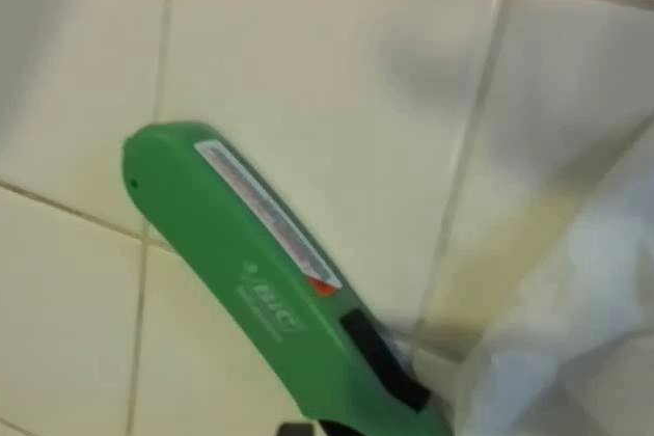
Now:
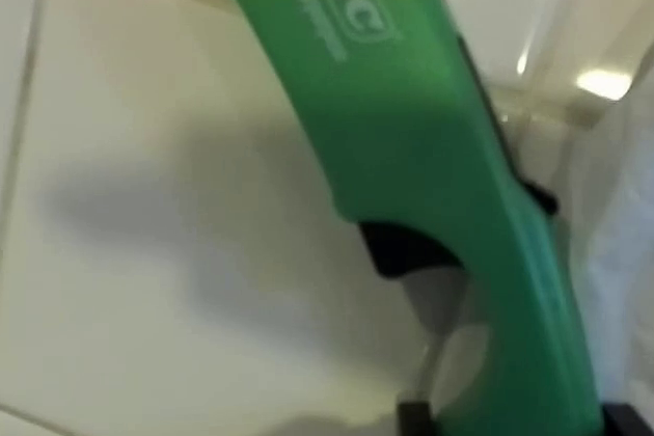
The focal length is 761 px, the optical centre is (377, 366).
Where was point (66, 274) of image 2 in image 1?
[171, 417]
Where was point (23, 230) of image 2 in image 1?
[145, 390]
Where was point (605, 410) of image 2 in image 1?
out of view
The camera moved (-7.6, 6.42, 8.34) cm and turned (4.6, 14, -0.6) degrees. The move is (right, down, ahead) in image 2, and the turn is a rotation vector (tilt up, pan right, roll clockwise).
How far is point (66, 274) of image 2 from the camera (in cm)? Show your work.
Match in image 1: (171, 417)
Lens distortion: small
With the camera's turn undone = (171, 417) rotated by (-4.6, -14, 0.6) degrees = (-52, 484)
Disparity in y = 484 - 274 = 210 px
Pixels from centre = 484 - 366 = 118 px
Depth = (focal length * move down - pixels from centre * move ahead) / disparity = (761 * 6.42 - 118 * 8.34) / 210 = (4885.62 - 984.12) / 210 = 3901.5 / 210 = 18.6 cm
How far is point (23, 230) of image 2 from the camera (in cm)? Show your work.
Match in image 1: (145, 390)
Lens distortion: small
With the camera's turn undone = (145, 390) rotated by (-4.6, -14, 0.6) degrees = (-82, 454)
Disparity in y = 454 - 230 = 224 px
Pixels from centre = 454 - 366 = 88 px
Depth = (focal length * move down - pixels from centre * move ahead) / disparity = (761 * 6.42 - 88 * 8.34) / 224 = (4885.62 - 733.92) / 224 = 4151.7 / 224 = 18.5 cm
